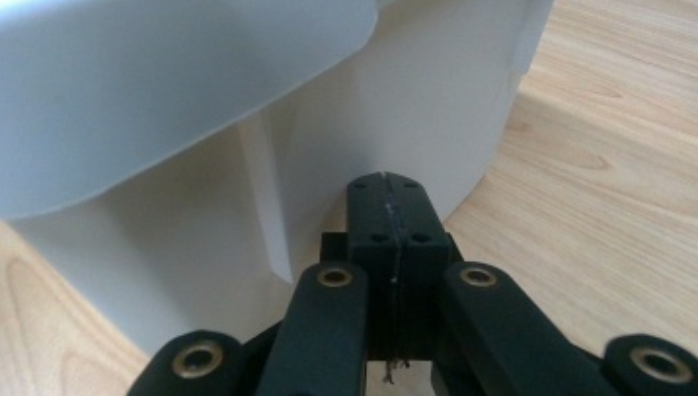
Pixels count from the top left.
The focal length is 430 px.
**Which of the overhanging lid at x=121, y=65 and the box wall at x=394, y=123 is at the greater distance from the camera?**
box wall

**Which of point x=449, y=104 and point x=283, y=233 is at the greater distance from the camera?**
point x=449, y=104

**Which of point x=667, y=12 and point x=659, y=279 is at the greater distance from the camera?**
point x=667, y=12

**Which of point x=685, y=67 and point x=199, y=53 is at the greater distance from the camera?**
point x=685, y=67

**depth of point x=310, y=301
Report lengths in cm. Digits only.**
6.6

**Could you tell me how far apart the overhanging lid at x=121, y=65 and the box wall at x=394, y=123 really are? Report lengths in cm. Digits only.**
6.6

